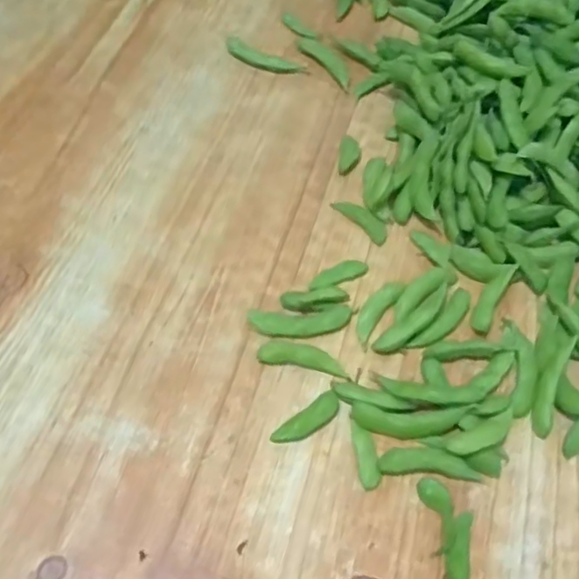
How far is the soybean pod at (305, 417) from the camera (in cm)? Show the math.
Endpoints: (274, 442), (336, 395)
True size: about 4.0 cm
Size in pixels = sqrt((336 - 274)^2 + (442 - 395)^2) = 78 px
Focal length: about 620 px
Distance from the camera = focal length * true size / size in pixels = 620 * 4.0 / 78 = 31.8 cm
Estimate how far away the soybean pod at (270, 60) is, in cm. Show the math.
Endpoints: (226, 38), (303, 71)
True size: about 6.3 cm
Size in pixels = sqrt((303 - 226)^2 + (71 - 38)^2) = 84 px
Distance from the camera = focal length * true size / size in pixels = 620 * 6.3 / 84 = 46.5 cm
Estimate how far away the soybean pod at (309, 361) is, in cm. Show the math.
Endpoints: (257, 357), (347, 374)
True size: about 5.0 cm
Size in pixels = sqrt((347 - 257)^2 + (374 - 357)^2) = 92 px
Distance from the camera = focal length * true size / size in pixels = 620 * 5.0 / 92 = 33.7 cm
